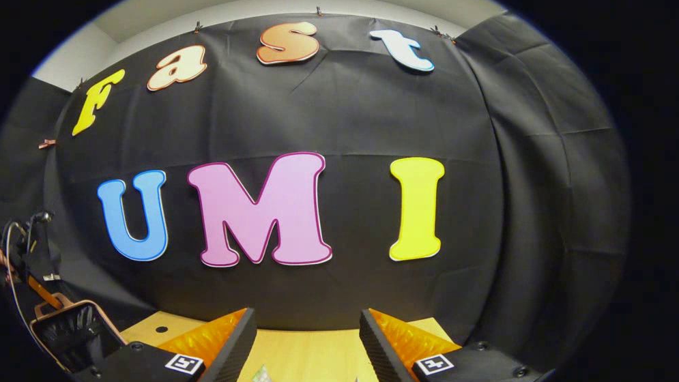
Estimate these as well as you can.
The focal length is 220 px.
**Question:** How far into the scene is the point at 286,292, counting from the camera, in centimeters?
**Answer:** 51.6 cm or so.

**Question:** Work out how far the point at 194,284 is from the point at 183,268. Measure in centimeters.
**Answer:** Estimated: 6.5 cm.

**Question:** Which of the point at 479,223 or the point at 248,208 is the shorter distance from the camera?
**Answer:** The point at 248,208 is closer to the camera.

